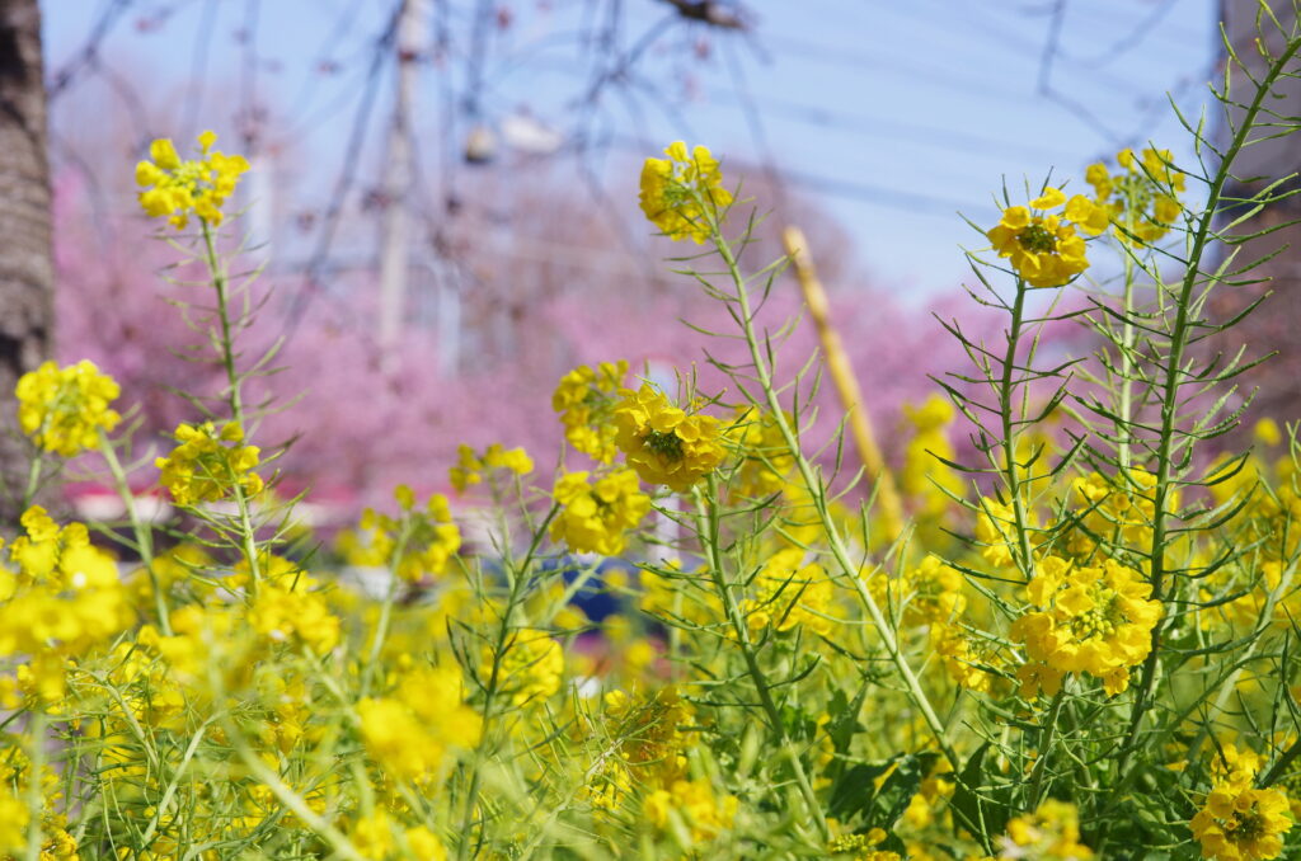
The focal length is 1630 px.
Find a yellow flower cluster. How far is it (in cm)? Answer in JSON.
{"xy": [1085, 624], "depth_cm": 69.7}
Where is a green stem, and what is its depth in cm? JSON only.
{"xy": [818, 498], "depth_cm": 78.3}
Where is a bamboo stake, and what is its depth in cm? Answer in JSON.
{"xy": [845, 380], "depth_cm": 257.9}
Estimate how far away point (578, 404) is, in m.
0.891
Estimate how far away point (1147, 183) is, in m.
0.894
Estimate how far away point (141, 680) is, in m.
0.818
